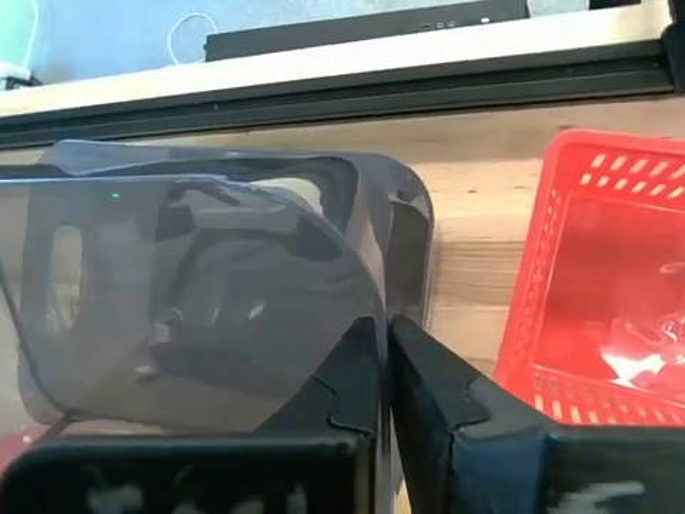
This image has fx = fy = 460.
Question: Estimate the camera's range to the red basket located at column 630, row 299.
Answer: approx. 0.214 m

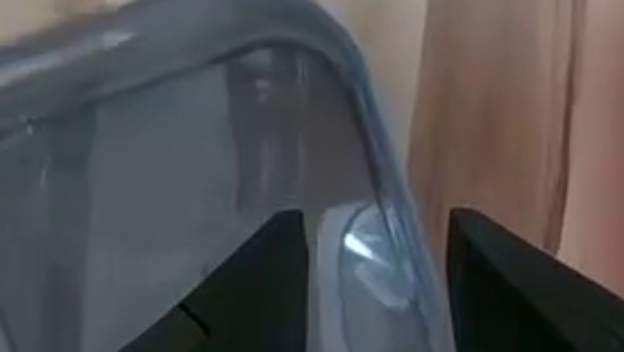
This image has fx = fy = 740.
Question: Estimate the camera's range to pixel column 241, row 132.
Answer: approx. 0.203 m

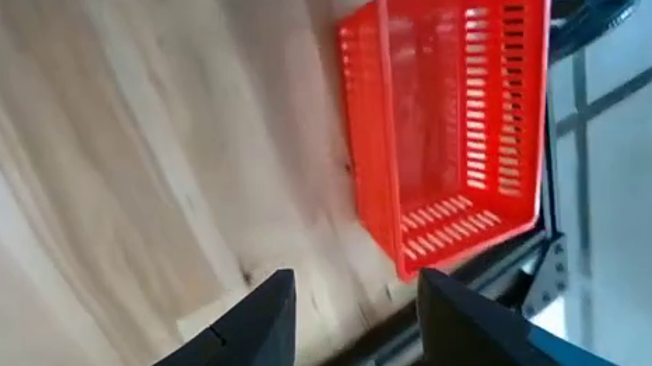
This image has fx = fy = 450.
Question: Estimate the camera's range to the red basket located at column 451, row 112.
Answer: approx. 0.315 m

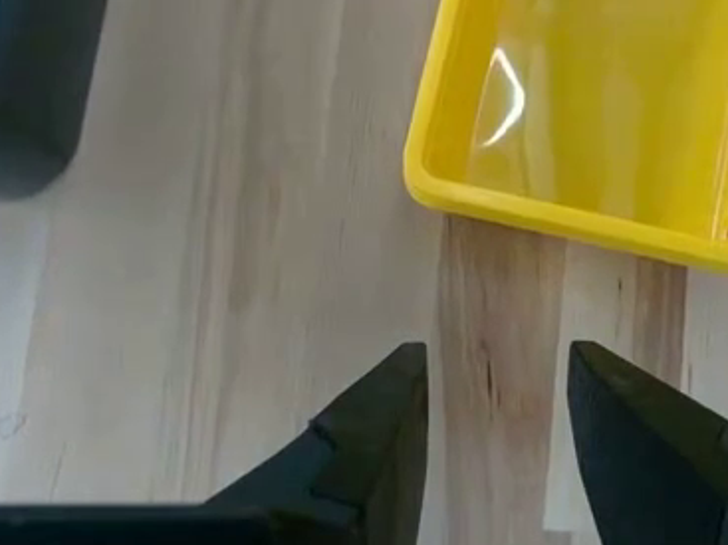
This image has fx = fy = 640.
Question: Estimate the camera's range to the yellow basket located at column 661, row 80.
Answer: approx. 0.218 m

